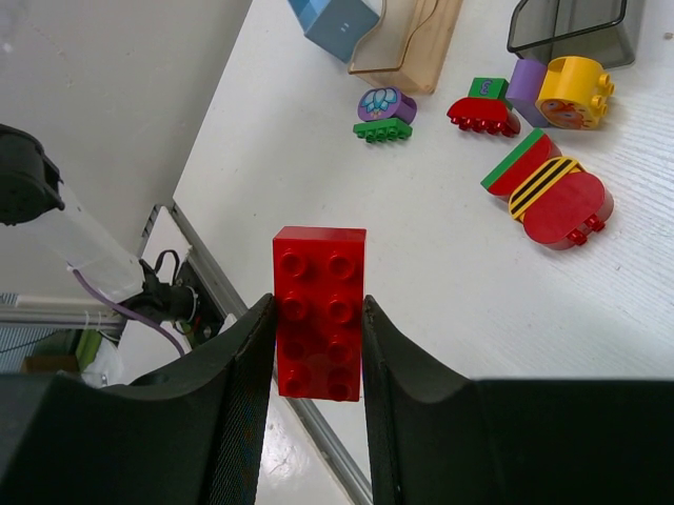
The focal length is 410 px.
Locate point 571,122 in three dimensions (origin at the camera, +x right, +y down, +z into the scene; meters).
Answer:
(0.190, -0.110, 0.331)

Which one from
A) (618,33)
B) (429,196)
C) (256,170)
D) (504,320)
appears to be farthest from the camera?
(256,170)

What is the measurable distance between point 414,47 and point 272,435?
1.634 feet

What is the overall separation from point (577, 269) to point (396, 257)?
181 millimetres

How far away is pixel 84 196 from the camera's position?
2.797ft

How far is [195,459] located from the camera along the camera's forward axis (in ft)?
0.212

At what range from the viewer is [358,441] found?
0.456 meters

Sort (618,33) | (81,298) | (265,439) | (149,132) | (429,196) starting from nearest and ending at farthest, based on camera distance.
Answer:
(618,33) → (429,196) → (265,439) → (149,132) → (81,298)

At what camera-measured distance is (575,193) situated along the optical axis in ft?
1.018

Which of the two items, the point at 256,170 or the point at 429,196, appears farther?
the point at 256,170

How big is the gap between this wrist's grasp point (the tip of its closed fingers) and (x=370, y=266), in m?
0.336

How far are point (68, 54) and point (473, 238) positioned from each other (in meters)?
0.760

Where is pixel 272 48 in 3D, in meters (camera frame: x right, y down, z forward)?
(-0.112, -0.362, 0.708)

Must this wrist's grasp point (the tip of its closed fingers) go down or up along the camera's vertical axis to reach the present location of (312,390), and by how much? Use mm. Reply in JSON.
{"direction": "down", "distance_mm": 33}

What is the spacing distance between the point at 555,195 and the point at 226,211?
0.552 metres

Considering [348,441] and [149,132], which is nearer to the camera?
[348,441]

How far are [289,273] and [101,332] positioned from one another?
1036 mm

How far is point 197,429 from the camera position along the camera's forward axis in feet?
0.213

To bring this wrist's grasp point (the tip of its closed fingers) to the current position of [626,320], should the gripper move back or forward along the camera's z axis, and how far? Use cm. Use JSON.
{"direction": "forward", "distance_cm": 15.3}

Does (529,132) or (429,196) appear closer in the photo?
(529,132)

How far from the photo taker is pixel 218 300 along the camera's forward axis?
0.704 metres

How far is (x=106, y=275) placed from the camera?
1.881 feet

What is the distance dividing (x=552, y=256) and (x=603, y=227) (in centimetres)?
4.3

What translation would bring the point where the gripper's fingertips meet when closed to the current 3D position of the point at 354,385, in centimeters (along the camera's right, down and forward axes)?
(1.3, 3.0, 0.2)

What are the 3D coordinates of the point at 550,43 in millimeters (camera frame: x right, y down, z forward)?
(164, -166, 314)

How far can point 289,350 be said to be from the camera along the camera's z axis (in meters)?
0.149

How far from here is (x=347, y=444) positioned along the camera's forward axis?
467 mm
